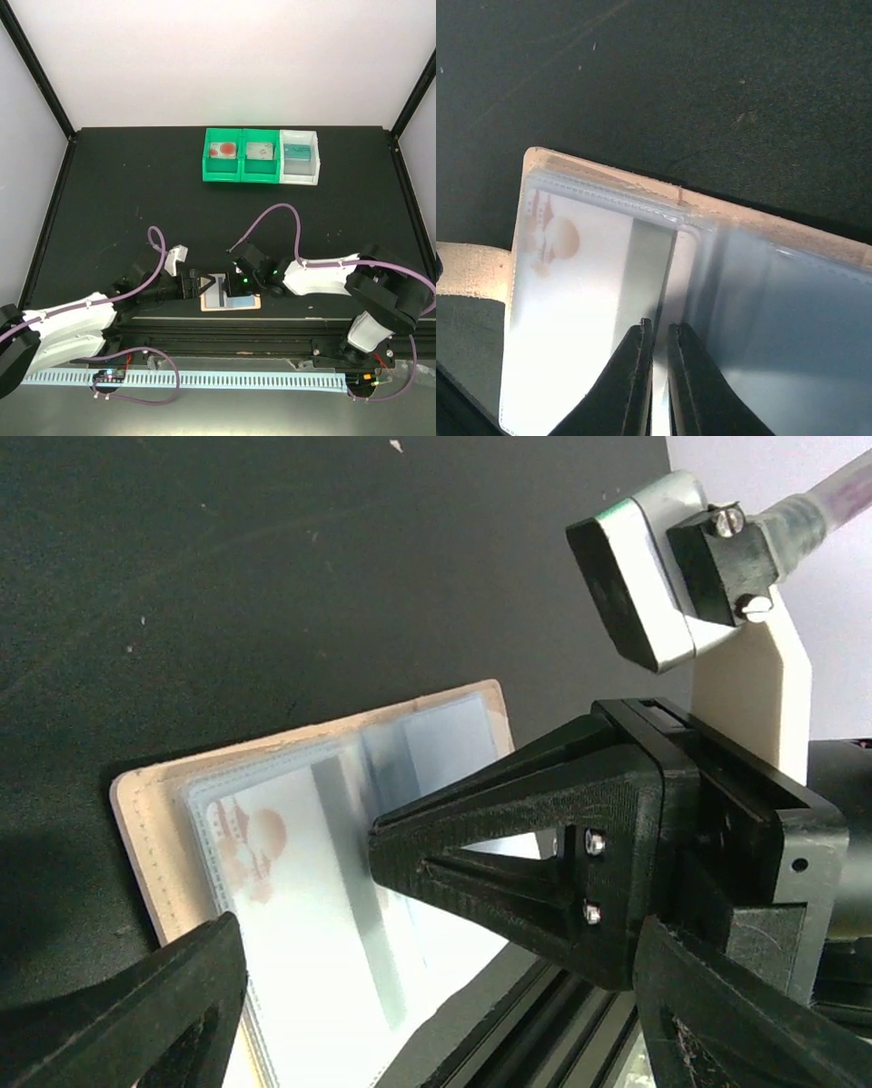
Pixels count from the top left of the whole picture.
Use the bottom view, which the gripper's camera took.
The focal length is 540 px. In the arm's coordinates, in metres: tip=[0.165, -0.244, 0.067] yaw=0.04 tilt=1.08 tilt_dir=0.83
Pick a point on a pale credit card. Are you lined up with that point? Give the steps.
Pale credit card: pixel (295, 899)
Spot straight below the gripper: (253, 931)
Gap right in the picture ~ 0.011 m
Gap up in the picture ~ 0.008 m
Picture right, in the arm's axes = (cos(yaw), sin(yaw)) = (cos(0.04), sin(0.04)) = (0.999, 0.040)
Picture up, in the arm's axes = (-sin(yaw), cos(yaw)) = (-0.040, 0.999)
Move = gap right * picture right + gap up * picture up = 0.011 * (0.999, 0.040) + 0.008 * (-0.040, 0.999) = (0.011, 0.008) m
Target = tip + move = (0.165, -0.244) + (0.011, 0.008) = (0.176, -0.236) m
Length of the move = sqrt(0.011**2 + 0.008**2) = 0.014 m
Lined up (within 0.02 m)? 0.014 < 0.02, so yes
